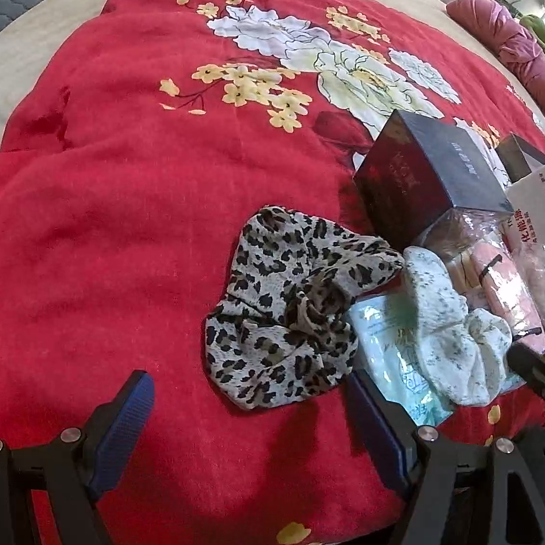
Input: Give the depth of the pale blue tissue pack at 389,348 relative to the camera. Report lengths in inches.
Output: Around 4.9 in.
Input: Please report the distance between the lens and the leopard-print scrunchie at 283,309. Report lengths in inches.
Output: Depth: 5.3 in.
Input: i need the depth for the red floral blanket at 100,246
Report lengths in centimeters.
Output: The camera is 13.6 cm from the red floral blanket at 100,246.
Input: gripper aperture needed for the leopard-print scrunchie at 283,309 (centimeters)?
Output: I'd put it at 6.4 cm.
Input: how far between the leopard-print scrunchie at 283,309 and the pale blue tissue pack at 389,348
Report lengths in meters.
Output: Just about 0.054 m.
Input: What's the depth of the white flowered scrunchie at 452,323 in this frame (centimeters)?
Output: I'd estimate 11.6 cm.
